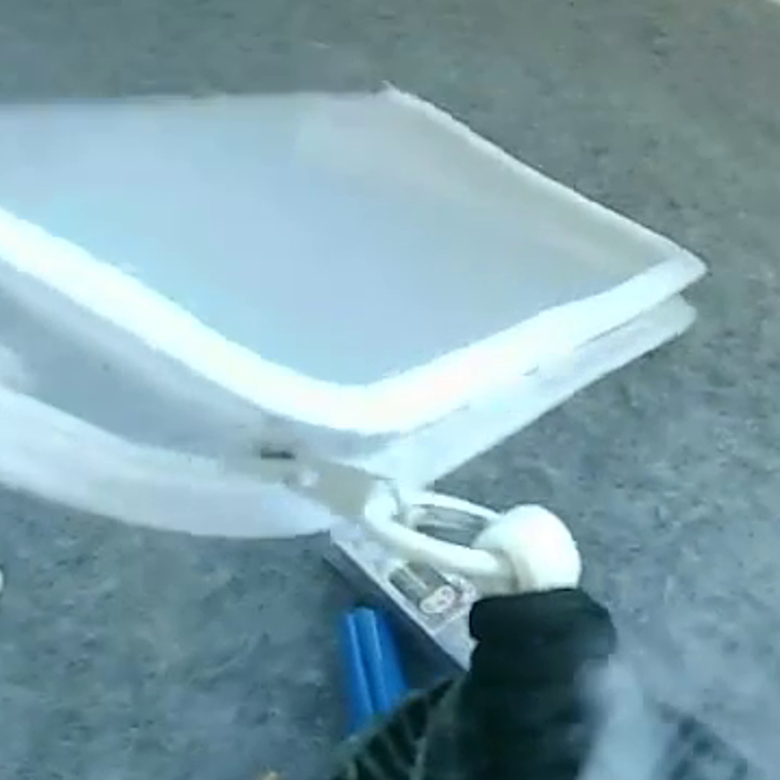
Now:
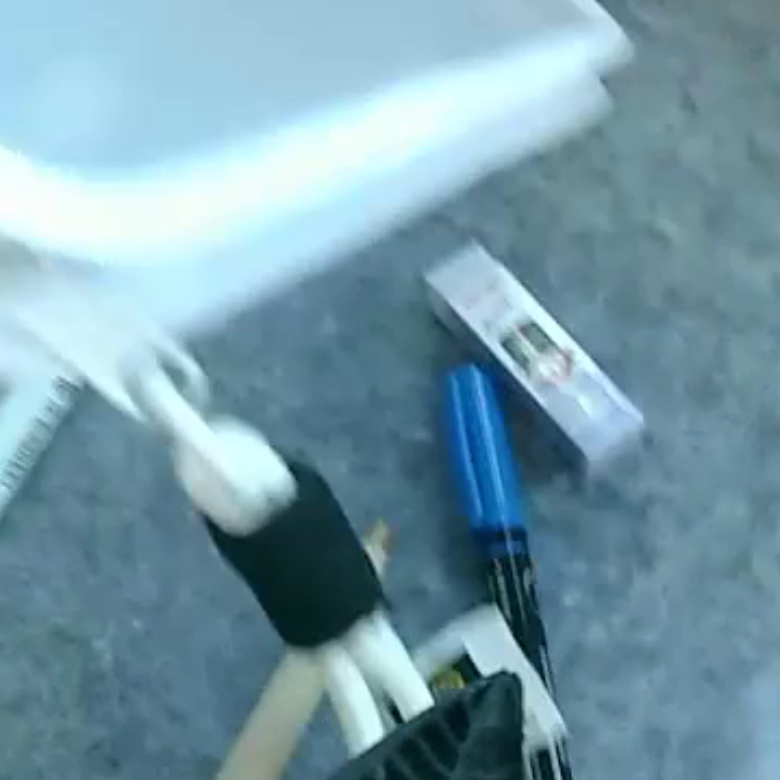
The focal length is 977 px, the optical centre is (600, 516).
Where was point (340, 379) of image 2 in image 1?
[230, 627]
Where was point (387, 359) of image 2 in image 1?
[279, 606]
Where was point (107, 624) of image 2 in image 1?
out of view
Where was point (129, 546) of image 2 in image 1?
out of view
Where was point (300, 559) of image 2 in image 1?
moved
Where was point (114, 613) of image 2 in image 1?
out of view
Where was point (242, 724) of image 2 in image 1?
out of view
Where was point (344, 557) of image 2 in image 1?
moved
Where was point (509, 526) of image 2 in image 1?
hidden
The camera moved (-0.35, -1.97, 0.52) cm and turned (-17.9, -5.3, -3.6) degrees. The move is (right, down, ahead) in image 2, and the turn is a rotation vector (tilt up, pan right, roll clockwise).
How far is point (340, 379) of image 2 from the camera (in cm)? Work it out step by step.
In image 1: (230, 627)
Lens distortion: small
Without the rotation = (230, 627) rotated by (17.9, 5.3, 3.6) degrees = (329, 299)
Shift in y = 299 - 379 = -80 px
Pixels from centre = 299 - 516 = -217 px
Depth = (focal length * move down - pixels from centre * move ahead) / shift = (977 * (-1.97) - (-217) * 0.52) / (-80) = (-1924.69 - (-112.84)) / (-80) = -1811.85 / (-80) = 22.6 cm
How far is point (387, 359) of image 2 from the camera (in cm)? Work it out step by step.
In image 1: (279, 606)
Lens distortion: small
Without the rotation = (279, 606) rotated by (17.9, 5.3, 3.6) degrees = (376, 281)
Shift in y = 281 - 359 = -78 px
Pixels from centre = 281 - 516 = -235 px
Depth = (focal length * move down - pixels from centre * move ahead) / shift = (977 * (-1.97) - (-235) * 0.52) / (-78) = (-1924.69 - (-122.2)) / (-78) = -1802.49 / (-78) = 23.1 cm
